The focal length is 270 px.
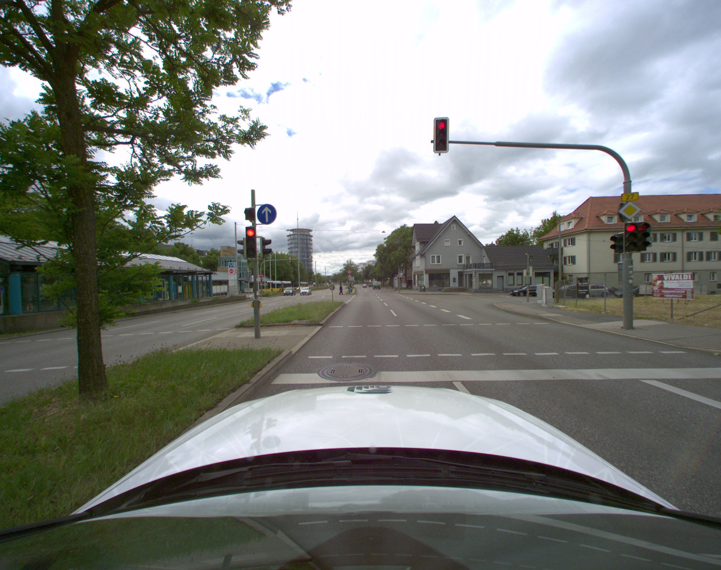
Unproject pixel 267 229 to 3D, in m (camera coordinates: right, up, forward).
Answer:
(-2.81, 1.52, 7.72)

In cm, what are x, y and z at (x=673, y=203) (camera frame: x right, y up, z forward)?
(4852, 1236, 4249)

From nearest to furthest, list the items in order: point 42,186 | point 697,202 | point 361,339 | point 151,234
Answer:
point 42,186 → point 151,234 → point 361,339 → point 697,202

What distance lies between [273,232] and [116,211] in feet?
14.7

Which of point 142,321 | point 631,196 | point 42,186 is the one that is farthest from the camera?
point 142,321

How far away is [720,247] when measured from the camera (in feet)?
130

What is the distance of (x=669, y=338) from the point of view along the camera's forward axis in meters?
6.97

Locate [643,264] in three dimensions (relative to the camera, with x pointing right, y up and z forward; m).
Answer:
(40.67, 2.68, 39.49)

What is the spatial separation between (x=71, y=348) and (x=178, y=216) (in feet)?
25.7

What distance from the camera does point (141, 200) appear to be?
3.29 m

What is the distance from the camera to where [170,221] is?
4139 millimetres

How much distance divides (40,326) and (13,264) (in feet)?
9.21

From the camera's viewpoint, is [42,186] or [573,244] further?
[573,244]

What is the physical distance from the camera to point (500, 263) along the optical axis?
39.9 meters

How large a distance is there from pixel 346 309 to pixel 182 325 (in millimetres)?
8110

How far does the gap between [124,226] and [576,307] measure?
56.9ft

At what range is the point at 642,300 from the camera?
50.0 feet

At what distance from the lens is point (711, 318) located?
28.6 feet

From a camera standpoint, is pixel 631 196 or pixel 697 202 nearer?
pixel 631 196

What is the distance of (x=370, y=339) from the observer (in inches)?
292

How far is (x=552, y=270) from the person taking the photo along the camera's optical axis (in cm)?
3957

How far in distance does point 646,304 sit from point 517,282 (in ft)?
91.7

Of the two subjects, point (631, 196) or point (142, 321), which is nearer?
point (631, 196)
